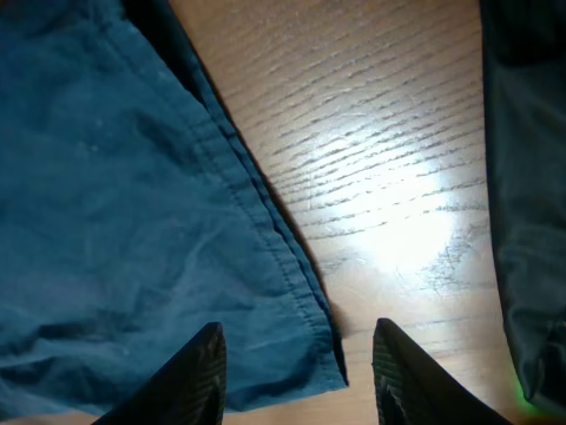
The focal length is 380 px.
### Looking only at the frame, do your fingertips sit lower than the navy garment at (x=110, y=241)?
yes

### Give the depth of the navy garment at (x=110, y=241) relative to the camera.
237 mm

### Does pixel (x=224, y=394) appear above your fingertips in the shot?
no

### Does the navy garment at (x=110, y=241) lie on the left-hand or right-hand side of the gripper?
left

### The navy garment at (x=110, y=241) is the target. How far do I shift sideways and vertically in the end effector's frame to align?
left 117 mm, down 44 mm

